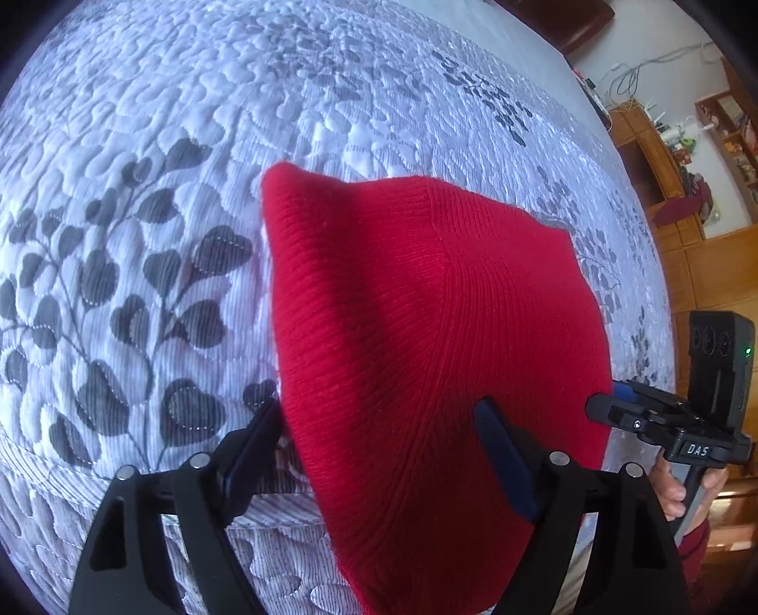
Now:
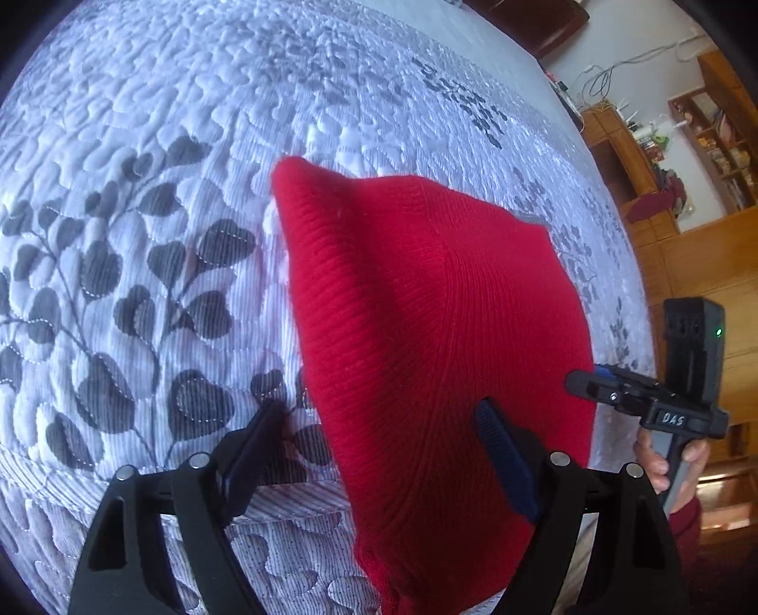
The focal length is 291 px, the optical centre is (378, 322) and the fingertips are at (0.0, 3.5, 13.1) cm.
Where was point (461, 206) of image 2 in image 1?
[474, 209]
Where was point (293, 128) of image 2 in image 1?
[298, 127]
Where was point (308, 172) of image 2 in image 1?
[296, 180]
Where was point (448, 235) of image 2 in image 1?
[453, 241]
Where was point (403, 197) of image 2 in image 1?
[406, 201]
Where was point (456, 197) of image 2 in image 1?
[470, 199]
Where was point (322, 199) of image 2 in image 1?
[309, 209]
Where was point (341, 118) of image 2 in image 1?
[351, 115]
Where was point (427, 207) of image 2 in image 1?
[432, 212]
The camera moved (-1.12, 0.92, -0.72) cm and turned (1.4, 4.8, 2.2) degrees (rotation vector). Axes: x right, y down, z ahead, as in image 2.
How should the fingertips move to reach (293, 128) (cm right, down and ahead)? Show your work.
Match in image 1: (298, 127)
Lens distortion: large, but it has little effect on this depth
Without the rotation = (298, 127) rotated by (-1.4, -4.8, -2.2) degrees = (265, 136)
Parallax in x = 265 - 293 = -28 px
Pixels from centre = 265 - 378 = -113 px
Depth = (focal length · move right - pixels from centre · move ahead) / parallax = (291 · (-1.12) - (-113) · (-0.72)) / (-28) = (-325.92 - 81.36) / (-28) = -407.28 / (-28) = 14.5 cm
Right of the camera ≈ -5.3 cm
Down from the camera ≈ -11.9 cm
Offset = (right, down, depth) - fingertips = (-5.3, -11.9, 14.5) - (0.0, 3.5, 13.1) = (-5.3, -15.4, 1.4) cm
Between the fingers? no
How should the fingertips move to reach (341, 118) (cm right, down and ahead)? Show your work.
Match in image 1: (351, 115)
Lens distortion: large, but it has little effect on this depth
Without the rotation = (351, 115) rotated by (-1.4, -4.8, -2.2) degrees = (319, 125)
Parallax in x = 319 - 341 = -22 px
Pixels from centre = 319 - 378 = -59 px
Depth = (focal length · move right - pixels from centre · move ahead) / parallax = (291 · (-1.12) - (-59) · (-0.72)) / (-22) = (-325.92 - 42.48) / (-22) = -368.4 / (-22) = 16.7 cm
Right of the camera ≈ -2.6 cm
Down from the camera ≈ -14.3 cm
Offset = (right, down, depth) - fingertips = (-2.6, -14.3, 16.7) - (0.0, 3.5, 13.1) = (-2.6, -17.8, 3.6) cm
Between the fingers? no
